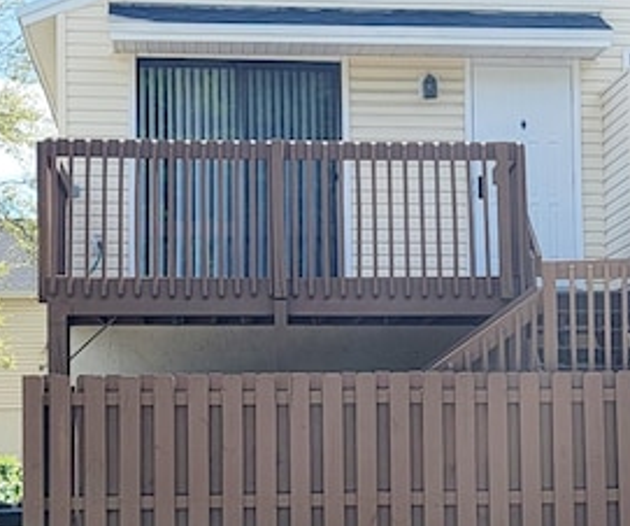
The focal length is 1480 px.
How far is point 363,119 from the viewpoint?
14.2 m

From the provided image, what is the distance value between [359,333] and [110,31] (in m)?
3.53

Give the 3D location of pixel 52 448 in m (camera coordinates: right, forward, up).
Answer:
(-1.73, 9.93, -1.22)

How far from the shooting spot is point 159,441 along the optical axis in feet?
32.8

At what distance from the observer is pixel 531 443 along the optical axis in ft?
33.0

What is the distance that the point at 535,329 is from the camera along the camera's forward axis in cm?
1051

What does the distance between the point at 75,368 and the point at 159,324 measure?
6.93 ft

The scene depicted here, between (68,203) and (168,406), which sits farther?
(68,203)

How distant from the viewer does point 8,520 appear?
14972 millimetres

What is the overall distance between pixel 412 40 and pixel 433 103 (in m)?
0.78

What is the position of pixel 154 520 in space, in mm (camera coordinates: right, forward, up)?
(-1064, 9931, -1711)

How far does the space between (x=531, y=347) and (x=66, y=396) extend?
3235 millimetres

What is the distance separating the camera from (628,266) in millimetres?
10380

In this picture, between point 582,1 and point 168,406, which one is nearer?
point 168,406

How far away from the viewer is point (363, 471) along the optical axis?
10020mm

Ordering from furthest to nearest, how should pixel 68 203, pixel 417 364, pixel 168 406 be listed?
pixel 417 364 → pixel 68 203 → pixel 168 406

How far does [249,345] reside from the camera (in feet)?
44.5

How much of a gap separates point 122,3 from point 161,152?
274 cm

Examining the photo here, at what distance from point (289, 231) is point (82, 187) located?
1.69 meters

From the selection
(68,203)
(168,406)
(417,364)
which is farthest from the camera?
(417,364)

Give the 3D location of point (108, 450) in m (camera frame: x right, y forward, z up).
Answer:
(-1.37, 9.98, -1.25)

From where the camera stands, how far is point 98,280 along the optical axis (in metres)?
11.7

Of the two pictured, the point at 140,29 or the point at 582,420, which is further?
the point at 140,29
